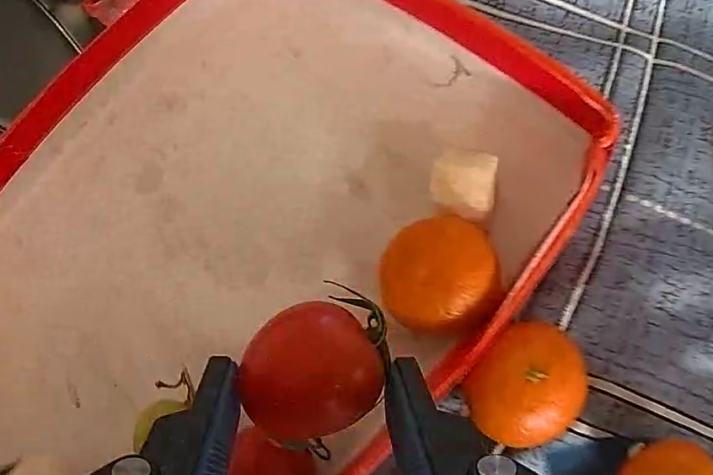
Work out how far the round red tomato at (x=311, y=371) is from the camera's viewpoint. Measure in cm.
11

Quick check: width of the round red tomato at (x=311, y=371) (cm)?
3

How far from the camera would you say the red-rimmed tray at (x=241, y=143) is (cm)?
21

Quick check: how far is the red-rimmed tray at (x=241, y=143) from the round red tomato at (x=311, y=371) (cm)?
12

